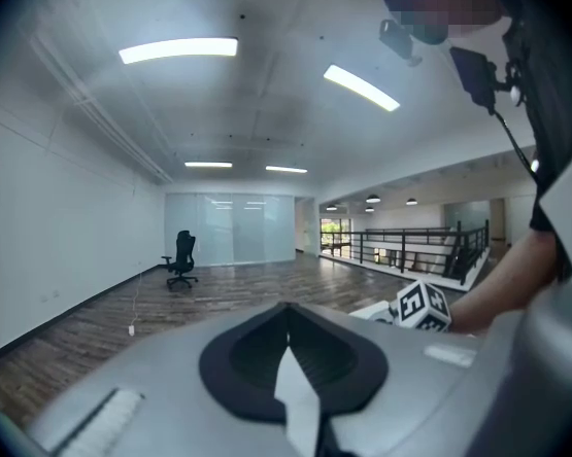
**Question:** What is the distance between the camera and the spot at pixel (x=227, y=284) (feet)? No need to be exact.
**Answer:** 9 ft.

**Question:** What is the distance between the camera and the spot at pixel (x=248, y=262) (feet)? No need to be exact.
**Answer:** 15 ft.

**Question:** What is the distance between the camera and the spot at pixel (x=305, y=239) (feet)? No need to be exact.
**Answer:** 19 ft.

